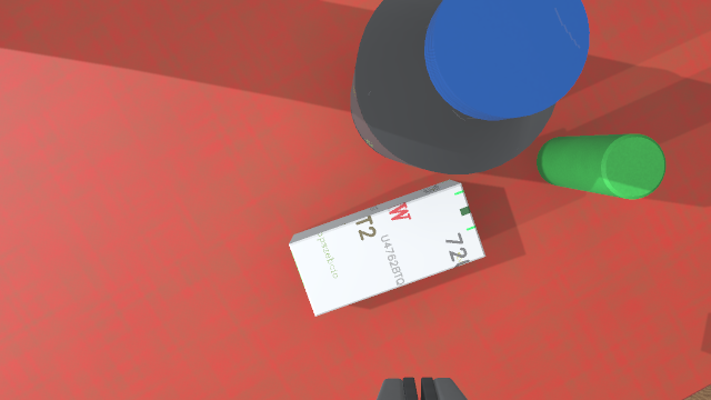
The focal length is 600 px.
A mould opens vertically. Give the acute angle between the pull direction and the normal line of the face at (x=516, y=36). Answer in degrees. 0
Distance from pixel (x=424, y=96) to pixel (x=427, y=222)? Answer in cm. 12.5
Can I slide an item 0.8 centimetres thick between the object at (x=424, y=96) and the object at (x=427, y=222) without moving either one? Yep
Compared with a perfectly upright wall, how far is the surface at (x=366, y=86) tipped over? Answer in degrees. 25
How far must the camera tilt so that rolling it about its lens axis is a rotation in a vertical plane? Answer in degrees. 85
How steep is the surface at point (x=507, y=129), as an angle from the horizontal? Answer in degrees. 65
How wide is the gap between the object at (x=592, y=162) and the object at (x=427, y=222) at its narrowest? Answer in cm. 4.1
